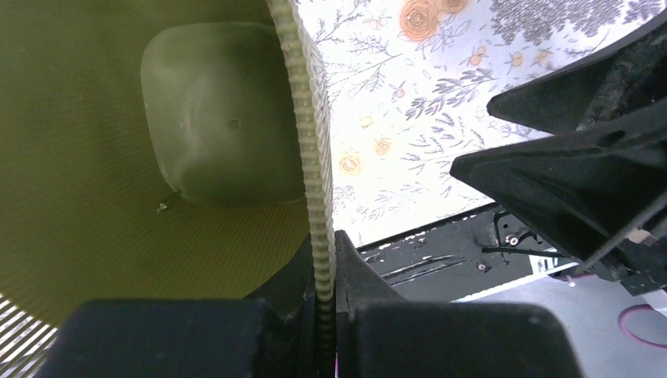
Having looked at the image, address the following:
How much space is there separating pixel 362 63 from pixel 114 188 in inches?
10.56

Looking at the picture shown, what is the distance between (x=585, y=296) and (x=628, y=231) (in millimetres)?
444

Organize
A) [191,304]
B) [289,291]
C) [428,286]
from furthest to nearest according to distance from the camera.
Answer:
[428,286], [289,291], [191,304]

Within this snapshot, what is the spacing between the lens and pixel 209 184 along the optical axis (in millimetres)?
236

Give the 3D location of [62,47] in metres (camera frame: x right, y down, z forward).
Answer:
(-0.140, -0.075, 0.172)

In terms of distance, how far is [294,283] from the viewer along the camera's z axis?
86 millimetres

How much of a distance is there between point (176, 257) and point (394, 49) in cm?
29.8

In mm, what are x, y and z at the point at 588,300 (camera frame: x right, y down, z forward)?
(369, 156, 486)

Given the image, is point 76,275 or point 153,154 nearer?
point 76,275

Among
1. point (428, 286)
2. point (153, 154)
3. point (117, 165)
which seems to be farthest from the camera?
point (428, 286)

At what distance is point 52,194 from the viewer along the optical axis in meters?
0.170

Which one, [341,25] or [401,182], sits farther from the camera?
[401,182]

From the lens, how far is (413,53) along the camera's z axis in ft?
1.198

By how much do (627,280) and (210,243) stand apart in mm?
390

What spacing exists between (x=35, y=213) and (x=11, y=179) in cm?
1.8

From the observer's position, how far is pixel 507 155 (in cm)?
16.4

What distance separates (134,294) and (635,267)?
1.357ft

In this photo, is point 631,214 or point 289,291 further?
point 631,214

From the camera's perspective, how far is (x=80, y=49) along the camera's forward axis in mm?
180

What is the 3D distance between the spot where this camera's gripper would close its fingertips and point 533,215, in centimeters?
10.8

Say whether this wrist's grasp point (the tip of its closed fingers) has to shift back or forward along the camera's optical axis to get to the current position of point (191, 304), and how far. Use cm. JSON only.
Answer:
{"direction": "back", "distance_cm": 11.6}

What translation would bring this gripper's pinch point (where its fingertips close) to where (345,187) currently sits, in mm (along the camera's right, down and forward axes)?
(15, -25, 263)

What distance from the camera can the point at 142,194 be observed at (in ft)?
0.710

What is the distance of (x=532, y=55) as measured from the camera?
1.224 feet

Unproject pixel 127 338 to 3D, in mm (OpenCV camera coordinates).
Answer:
(-19, 14, 31)

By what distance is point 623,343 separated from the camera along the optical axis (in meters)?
0.512

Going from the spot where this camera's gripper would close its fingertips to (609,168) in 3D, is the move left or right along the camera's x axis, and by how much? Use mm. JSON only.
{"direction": "right", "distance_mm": 114}
